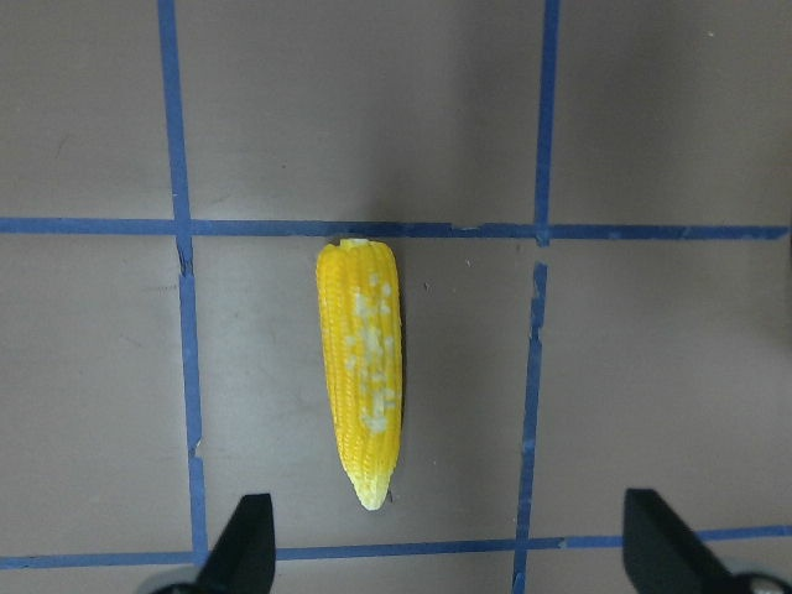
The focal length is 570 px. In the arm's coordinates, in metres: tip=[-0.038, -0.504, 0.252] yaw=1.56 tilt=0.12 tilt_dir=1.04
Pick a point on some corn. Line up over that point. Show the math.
Corn: pixel (355, 271)
Where the gripper would land: (387, 338)
Offset right in the image ≈ -0.018 m
Offset up in the image ≈ 0.043 m
Image right, in the arm's axes = (cos(yaw), sin(yaw)) = (cos(1.56), sin(1.56)) = (0.011, 1.000)
Image up, in the arm's axes = (-sin(yaw), cos(yaw)) = (-1.000, 0.011)
Move = offset right × image right + offset up × image up = -0.018 × (0.011, 1.000) + 0.043 × (-1.000, 0.011) = (-0.043, -0.018) m
Target = tip + move = (-0.038, -0.504) + (-0.043, -0.018) = (-0.081, -0.522) m
Length of the move = √((-0.043)² + (-0.018)²) = 0.047 m
Already lined up (within 0.02 m)? 0.047 ≥ 0.02, so no
